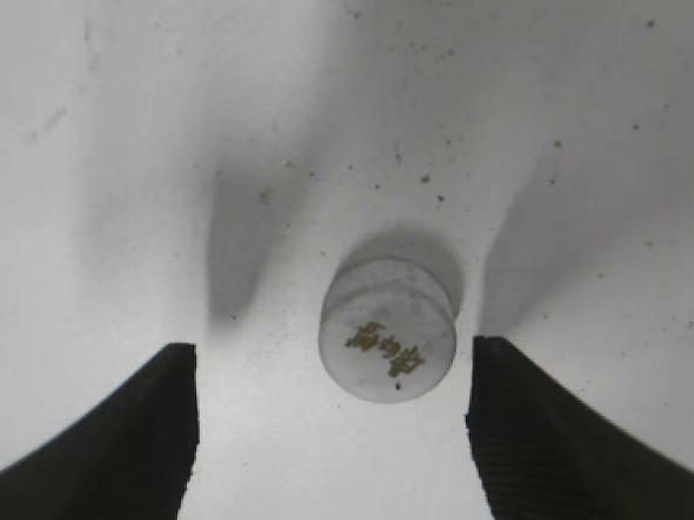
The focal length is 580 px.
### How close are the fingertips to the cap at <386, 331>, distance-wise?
Distance is 18 millimetres.

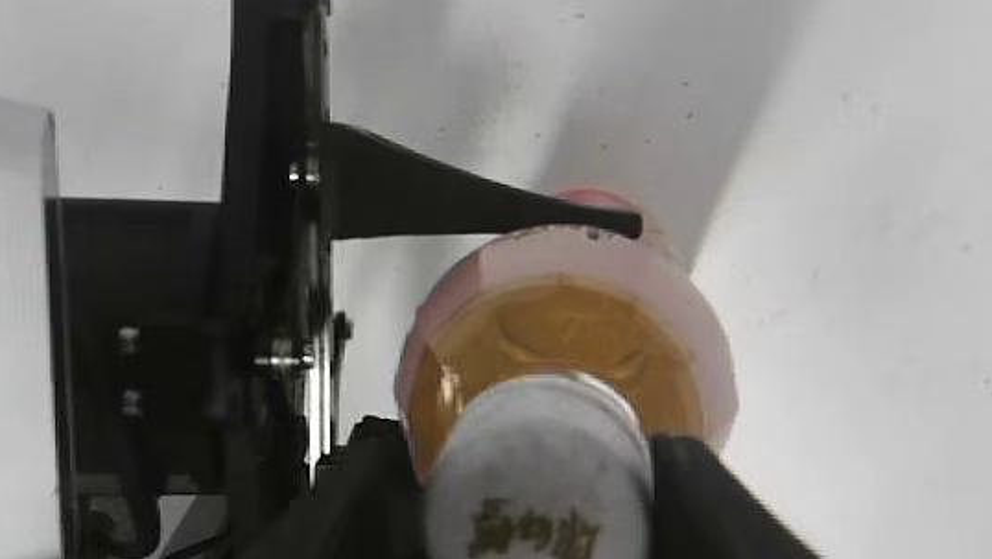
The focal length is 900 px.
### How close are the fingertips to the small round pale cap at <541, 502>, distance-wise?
Distance is 9 millimetres.

